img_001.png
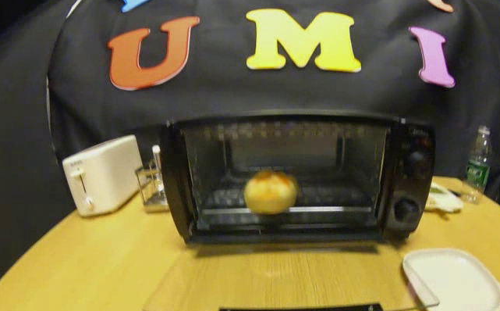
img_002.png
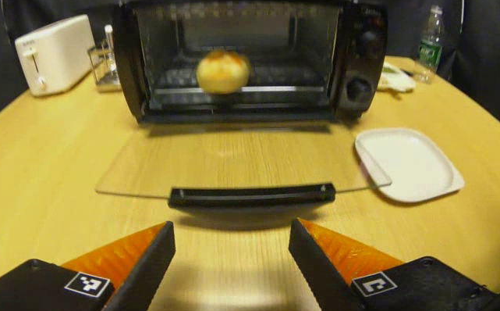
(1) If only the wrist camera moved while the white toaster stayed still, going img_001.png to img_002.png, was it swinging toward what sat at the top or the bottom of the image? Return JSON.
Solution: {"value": "the bottom"}
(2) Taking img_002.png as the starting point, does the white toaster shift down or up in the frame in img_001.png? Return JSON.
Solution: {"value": "down"}
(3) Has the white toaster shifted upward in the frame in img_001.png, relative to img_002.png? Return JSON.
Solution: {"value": "no"}
